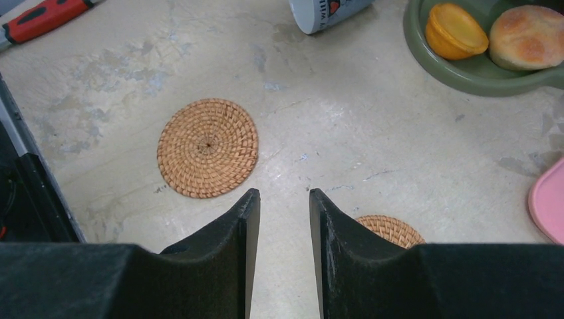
Input: is the woven brown coaster at 208,142 too wide for a gripper opening of 48 mm?
Output: yes
Input: Horizontally in the photo, is the path from the woven brown coaster at 208,142 to the grey-blue cup to the right or to the left?
Output: right
Input: is the woven brown coaster at 208,142 down or up from the grey-blue cup in the frame
Output: down
